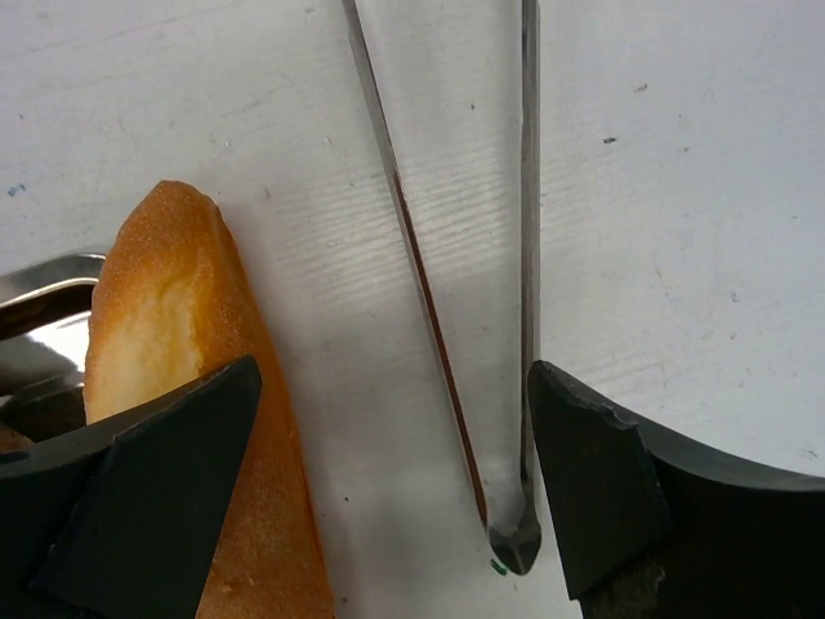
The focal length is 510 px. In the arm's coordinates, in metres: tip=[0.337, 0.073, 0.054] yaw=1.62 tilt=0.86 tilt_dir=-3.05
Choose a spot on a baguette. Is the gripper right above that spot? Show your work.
Baguette: pixel (175, 312)
Spot straight below the gripper: (401, 357)
Gap right in the image ≈ -0.059 m
Gap up in the image ≈ 0.017 m
Image right, in the arm's axes = (cos(yaw), sin(yaw)) = (cos(1.62), sin(1.62)) = (-0.049, 0.999)
Image up, in the arm's axes = (-sin(yaw), cos(yaw)) = (-0.999, -0.049)
Move = gap right * image right + gap up * image up = -0.059 * (-0.049, 0.999) + 0.017 * (-0.999, -0.049) = (-0.014, -0.060) m
Goal = tip + move = (0.337, 0.073) + (-0.014, -0.060) = (0.323, 0.013) m
Distance to move = sqrt((-0.014)^2 + (-0.060)^2) = 0.062 m
Lined up (within 0.02 m)? 0.062 >= 0.02, so no
